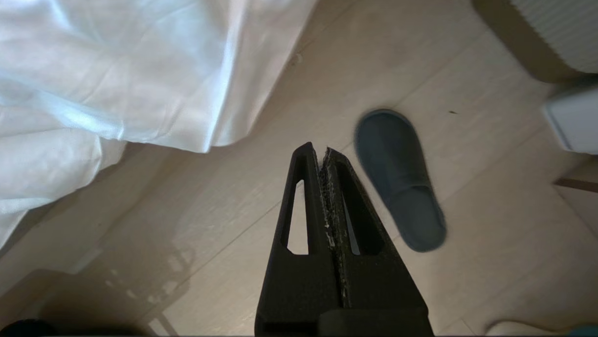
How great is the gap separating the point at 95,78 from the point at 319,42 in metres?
0.521

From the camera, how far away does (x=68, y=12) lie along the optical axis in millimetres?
112

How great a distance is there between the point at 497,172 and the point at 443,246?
0.567ft

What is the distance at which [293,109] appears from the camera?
621 millimetres

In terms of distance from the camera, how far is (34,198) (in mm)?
231

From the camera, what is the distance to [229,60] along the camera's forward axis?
0.136 meters

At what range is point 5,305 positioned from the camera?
2.513ft

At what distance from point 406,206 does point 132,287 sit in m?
0.633

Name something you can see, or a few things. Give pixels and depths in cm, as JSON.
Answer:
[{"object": "grey slipper", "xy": [400, 178], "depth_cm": 56.2}]

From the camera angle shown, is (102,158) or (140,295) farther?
(140,295)

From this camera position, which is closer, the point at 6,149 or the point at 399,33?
the point at 6,149

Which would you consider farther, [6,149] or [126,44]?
[6,149]

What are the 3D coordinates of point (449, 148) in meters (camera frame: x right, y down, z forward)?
(0.284, -0.038, 0.595)

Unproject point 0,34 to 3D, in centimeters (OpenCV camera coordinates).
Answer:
(-10.6, -4.8, 11.2)

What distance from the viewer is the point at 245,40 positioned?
134mm

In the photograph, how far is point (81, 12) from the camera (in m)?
0.113

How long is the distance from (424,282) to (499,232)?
173 mm

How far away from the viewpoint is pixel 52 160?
0.216 meters
